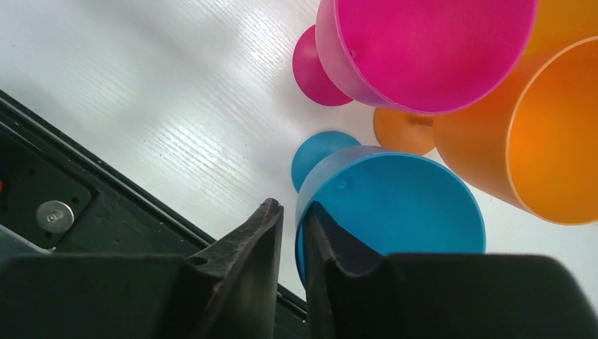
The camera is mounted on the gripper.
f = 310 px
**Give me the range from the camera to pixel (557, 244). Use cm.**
34.3 cm

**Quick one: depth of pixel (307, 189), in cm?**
14.5 cm

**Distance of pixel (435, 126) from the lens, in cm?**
19.2 cm

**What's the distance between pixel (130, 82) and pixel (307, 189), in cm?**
20.4 cm

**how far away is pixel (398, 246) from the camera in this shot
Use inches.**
6.5 in

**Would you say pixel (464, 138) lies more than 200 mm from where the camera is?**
no

